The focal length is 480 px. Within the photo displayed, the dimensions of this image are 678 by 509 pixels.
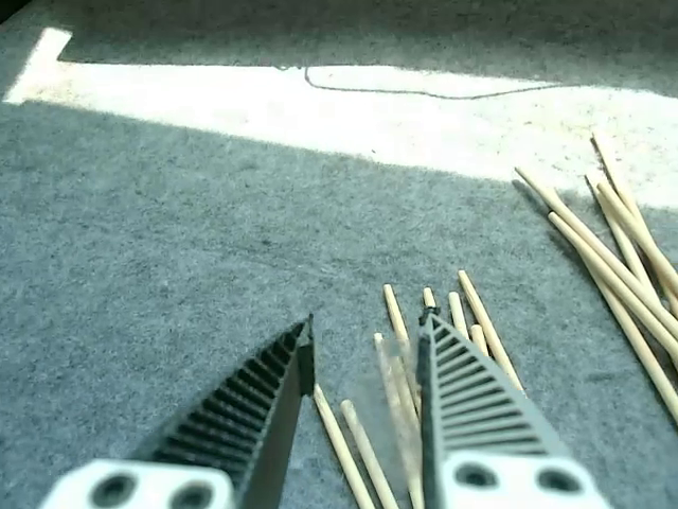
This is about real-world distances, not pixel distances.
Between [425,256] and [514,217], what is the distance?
55 millimetres

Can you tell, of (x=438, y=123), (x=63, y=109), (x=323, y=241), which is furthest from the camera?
(x=63, y=109)

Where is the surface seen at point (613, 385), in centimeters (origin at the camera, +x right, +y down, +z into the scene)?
(12.1, 5.6, 21.0)

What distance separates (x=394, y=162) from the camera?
0.295 meters

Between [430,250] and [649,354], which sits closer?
[649,354]

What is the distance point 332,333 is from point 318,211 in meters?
0.078

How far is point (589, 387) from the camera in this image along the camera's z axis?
0.692 ft

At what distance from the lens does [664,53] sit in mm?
324

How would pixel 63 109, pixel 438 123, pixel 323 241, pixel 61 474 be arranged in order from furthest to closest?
pixel 63 109, pixel 438 123, pixel 323 241, pixel 61 474

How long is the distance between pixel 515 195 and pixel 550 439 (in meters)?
0.211

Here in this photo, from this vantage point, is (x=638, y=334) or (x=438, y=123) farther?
(x=438, y=123)

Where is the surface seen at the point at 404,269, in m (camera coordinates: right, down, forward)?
(0.035, 0.007, 0.253)

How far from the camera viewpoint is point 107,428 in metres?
0.222

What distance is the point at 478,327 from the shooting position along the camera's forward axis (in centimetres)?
22.6

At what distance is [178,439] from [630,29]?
1.317ft

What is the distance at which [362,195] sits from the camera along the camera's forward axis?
0.284 metres

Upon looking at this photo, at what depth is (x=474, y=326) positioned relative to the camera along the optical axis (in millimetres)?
227

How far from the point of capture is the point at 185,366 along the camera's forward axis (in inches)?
9.30

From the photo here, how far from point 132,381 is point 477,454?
0.199 m

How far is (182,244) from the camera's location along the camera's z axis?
0.902 feet

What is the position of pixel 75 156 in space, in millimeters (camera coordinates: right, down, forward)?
(-175, -68, 321)

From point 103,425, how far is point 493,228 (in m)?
0.219

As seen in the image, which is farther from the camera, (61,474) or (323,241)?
(323,241)
